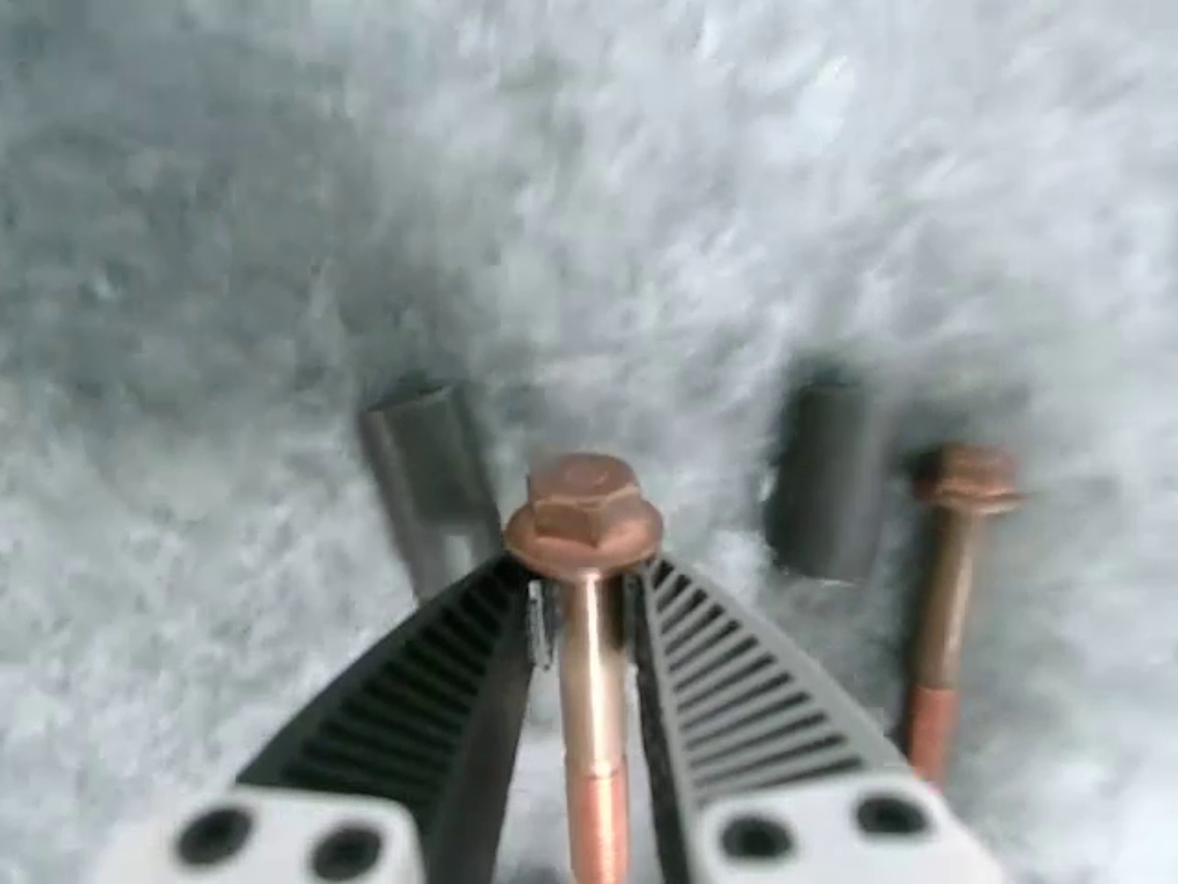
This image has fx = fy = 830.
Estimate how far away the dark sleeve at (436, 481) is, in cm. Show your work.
Real size: about 1.9 cm
Opposite edges: (382, 500), (487, 465)
Size in the image = sqrt((487 - 382)^2 + (500 - 465)^2) = 111 px
Distance from the camera = focal length * real size / size in the image = 830 * 1.9 / 111 = 14.2 cm
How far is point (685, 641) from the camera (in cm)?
10.9
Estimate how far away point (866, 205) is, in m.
0.16
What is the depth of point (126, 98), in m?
0.13
